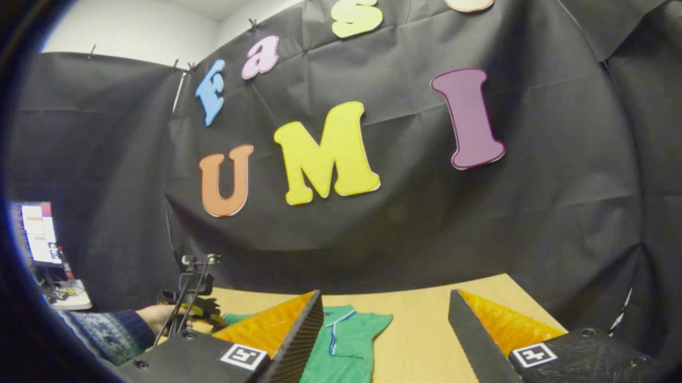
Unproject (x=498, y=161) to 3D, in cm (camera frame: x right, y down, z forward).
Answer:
(41.2, -8.8, 57.8)

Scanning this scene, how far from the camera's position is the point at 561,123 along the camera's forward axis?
464 mm

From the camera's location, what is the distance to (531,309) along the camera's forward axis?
384 mm

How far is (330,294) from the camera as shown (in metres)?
0.828

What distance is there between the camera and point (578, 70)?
398 mm

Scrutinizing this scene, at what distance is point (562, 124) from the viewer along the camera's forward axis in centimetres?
46.3

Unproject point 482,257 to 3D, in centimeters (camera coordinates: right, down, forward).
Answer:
(39.9, 22.2, 63.3)

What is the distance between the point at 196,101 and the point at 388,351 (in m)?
1.492

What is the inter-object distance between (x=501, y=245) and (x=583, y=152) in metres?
0.381

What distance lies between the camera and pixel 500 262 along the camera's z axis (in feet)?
2.004

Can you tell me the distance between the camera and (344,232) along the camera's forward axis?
780mm

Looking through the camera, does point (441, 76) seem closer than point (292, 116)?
Yes

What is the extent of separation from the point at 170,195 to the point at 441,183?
119.2 cm

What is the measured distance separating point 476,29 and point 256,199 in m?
0.998

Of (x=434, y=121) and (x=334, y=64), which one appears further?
(x=334, y=64)

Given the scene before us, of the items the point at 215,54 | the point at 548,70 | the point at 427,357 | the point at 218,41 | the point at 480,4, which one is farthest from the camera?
the point at 218,41

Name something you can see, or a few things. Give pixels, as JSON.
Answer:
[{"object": "shirt", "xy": [336, 382]}]

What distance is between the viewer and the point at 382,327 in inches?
20.33
